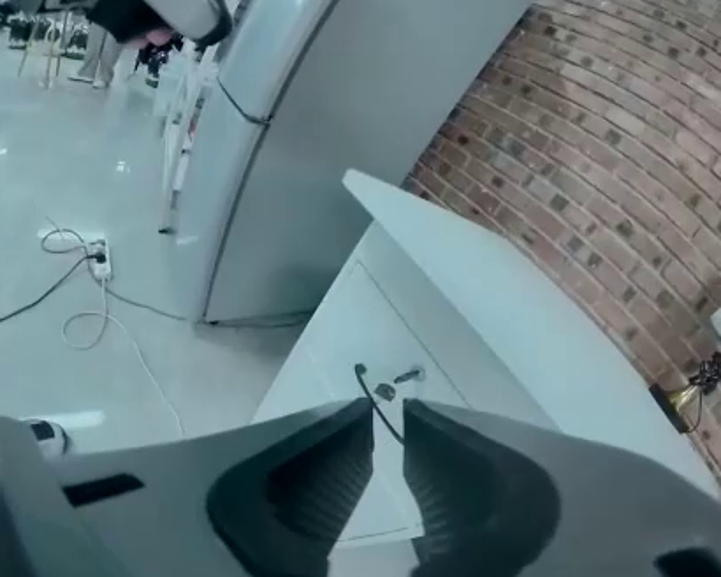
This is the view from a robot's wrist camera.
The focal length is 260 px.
**Question:** please estimate depth for the spot at pixel (568, 287)
**Answer:** Roughly 56.7 cm from the viewpoint.

**Question:** Where along the depth axis is the spot at pixel (190, 278), counting from the camera?
**Answer:** The spot at pixel (190, 278) sits about 73.8 cm away.

**Question:** how far away is the spot at pixel (382, 365) from the camera in this shot
**Answer:** Roughly 30.2 cm from the viewpoint.

**Question:** From this vantage point, how far off is the spot at pixel (189, 134)?
**Answer:** About 81.9 cm.

**Question:** Depth estimate for the spot at pixel (537, 67), please.
**Answer:** About 54.2 cm.

